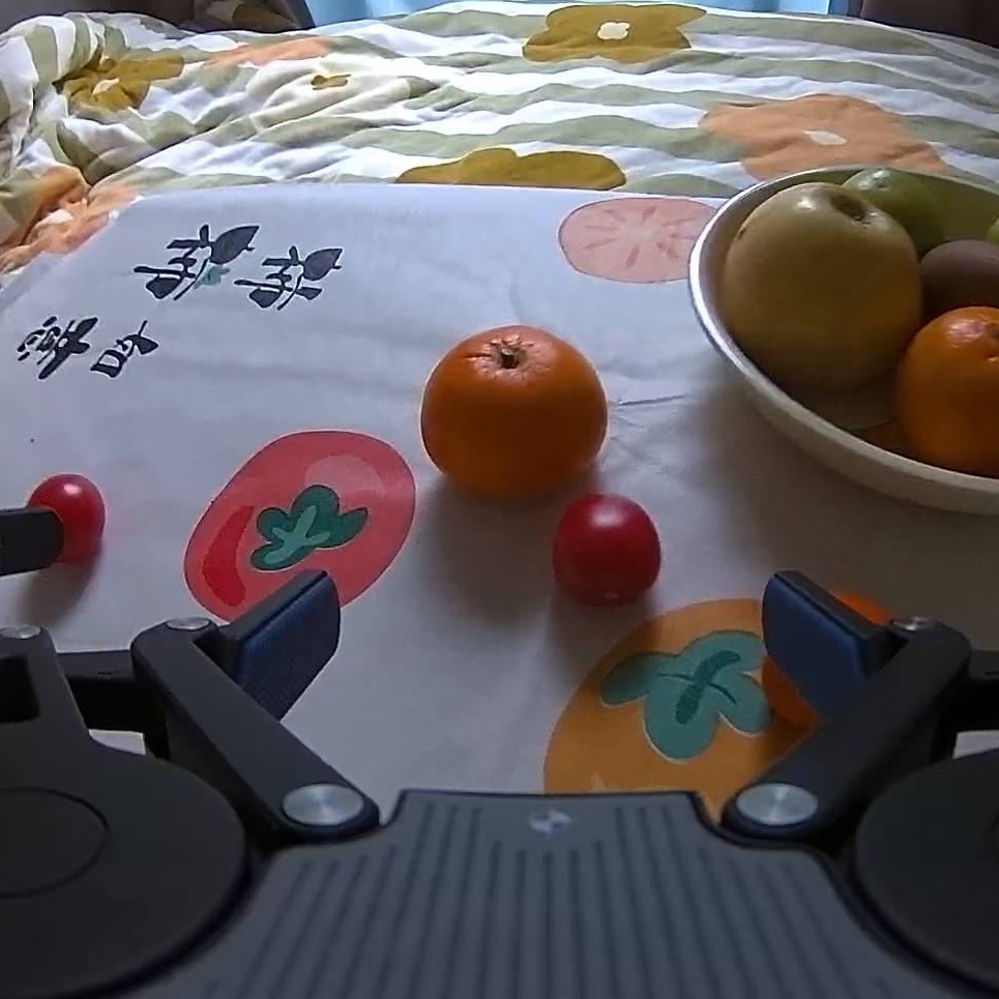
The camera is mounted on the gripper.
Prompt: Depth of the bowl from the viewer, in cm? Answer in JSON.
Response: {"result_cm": 32.2}

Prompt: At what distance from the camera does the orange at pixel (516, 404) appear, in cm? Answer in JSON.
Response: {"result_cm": 22.9}

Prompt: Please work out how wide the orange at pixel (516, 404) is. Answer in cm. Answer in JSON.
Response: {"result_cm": 5.8}

